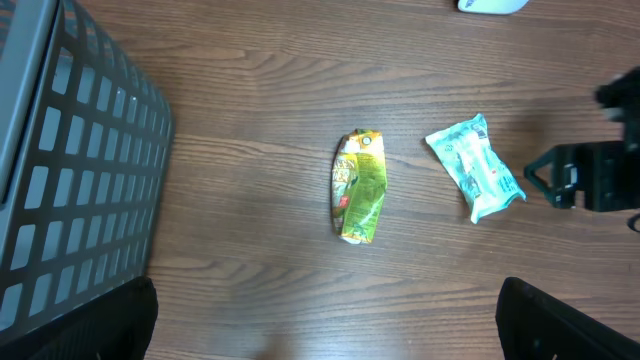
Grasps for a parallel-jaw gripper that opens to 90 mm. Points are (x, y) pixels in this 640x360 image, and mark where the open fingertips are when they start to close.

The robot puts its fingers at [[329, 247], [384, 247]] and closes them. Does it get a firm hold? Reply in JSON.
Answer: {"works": false, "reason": "slips"}

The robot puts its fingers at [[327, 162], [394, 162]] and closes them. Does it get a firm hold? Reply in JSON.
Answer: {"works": true}

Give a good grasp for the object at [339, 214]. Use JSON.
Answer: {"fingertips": [[331, 185], [388, 191]]}

